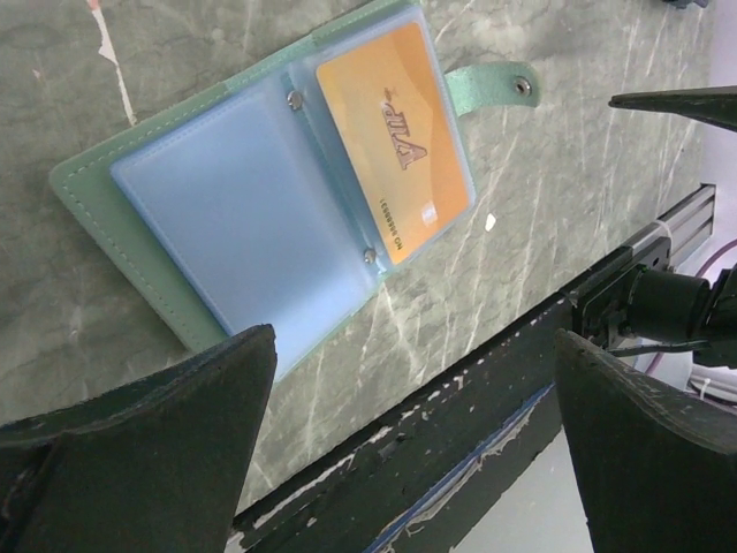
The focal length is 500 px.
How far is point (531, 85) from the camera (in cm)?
22.2
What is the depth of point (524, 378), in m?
0.350
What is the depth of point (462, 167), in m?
0.235
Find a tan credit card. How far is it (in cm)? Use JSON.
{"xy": [378, 81], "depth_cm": 19.1}
